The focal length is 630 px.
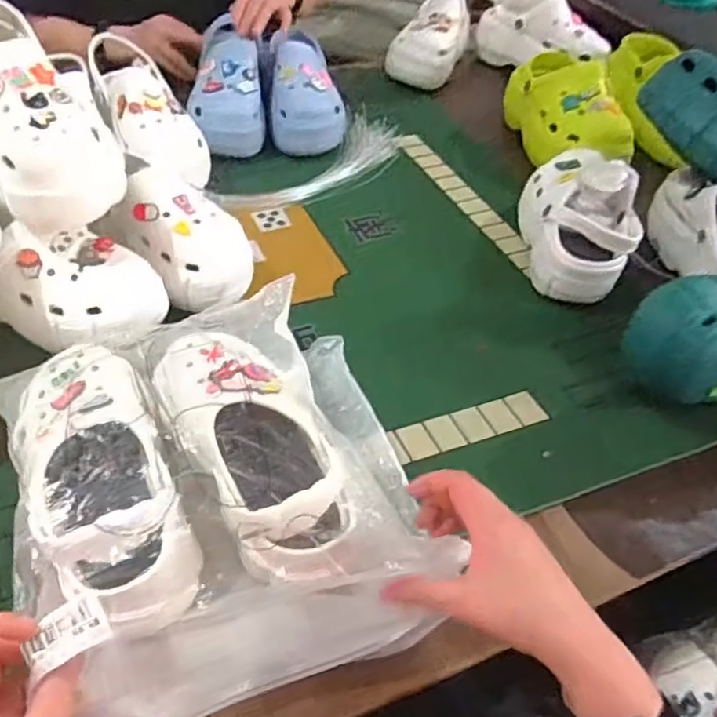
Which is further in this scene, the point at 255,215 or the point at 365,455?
the point at 255,215

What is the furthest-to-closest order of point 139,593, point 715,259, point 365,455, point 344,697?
point 715,259, point 365,455, point 344,697, point 139,593

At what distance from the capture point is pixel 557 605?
378mm

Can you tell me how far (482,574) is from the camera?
0.40 meters

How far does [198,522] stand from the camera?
1.508 ft

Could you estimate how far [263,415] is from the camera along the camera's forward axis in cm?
46.8

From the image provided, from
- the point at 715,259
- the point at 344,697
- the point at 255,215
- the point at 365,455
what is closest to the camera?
the point at 344,697

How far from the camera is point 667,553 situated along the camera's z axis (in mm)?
560

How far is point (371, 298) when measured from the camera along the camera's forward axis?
779mm

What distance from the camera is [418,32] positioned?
3.739 feet

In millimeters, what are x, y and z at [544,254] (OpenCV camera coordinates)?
(209, -115, 766)

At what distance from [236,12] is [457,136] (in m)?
0.41

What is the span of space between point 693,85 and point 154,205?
2.029ft

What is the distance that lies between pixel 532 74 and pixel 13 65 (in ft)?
2.47

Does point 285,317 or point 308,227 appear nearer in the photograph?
point 285,317

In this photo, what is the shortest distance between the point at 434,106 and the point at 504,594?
0.97m

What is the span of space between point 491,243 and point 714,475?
37.7 centimetres

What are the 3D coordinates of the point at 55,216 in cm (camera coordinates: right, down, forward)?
(-28.7, -13.2, 58.0)

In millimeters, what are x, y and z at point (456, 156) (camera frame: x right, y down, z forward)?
(156, -330, 1108)

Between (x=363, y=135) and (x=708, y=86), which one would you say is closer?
(x=708, y=86)

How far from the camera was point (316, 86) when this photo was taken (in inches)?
36.83

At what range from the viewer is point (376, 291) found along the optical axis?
784 millimetres

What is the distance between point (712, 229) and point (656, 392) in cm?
24.5
